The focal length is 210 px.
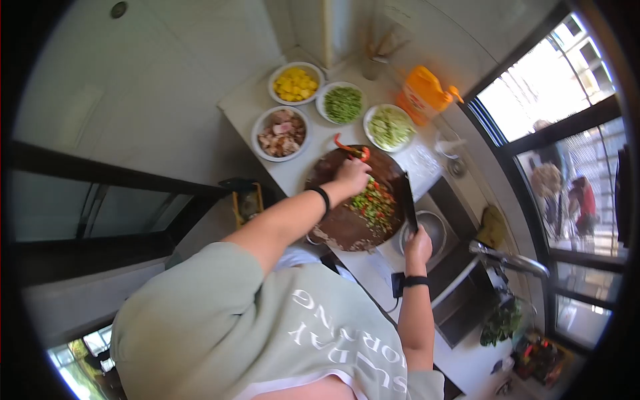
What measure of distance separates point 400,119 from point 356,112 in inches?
5.99

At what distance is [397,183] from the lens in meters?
0.62

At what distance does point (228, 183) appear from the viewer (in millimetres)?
957

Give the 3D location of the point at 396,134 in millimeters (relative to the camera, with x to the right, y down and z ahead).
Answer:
(257, -204, 624)

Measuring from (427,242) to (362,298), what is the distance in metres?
0.24

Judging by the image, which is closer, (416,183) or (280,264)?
(280,264)

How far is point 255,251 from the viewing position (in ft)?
0.97

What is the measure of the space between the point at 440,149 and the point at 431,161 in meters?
0.07

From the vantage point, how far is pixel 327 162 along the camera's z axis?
0.63m

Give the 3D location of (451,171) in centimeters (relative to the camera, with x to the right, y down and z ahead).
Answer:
(48.0, -9.0, 62.8)

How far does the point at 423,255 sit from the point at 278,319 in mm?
402

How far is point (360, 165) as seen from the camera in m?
0.57

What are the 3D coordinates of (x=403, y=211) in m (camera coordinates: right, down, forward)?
(0.268, 0.047, 0.609)

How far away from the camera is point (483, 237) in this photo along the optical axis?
1.833 feet

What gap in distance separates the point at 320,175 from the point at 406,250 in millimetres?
334

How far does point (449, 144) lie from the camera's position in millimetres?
608

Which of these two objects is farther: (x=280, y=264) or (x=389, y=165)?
(x=389, y=165)

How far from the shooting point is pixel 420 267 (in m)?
0.44

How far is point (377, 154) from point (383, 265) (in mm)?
368

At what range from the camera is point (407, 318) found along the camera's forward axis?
354mm
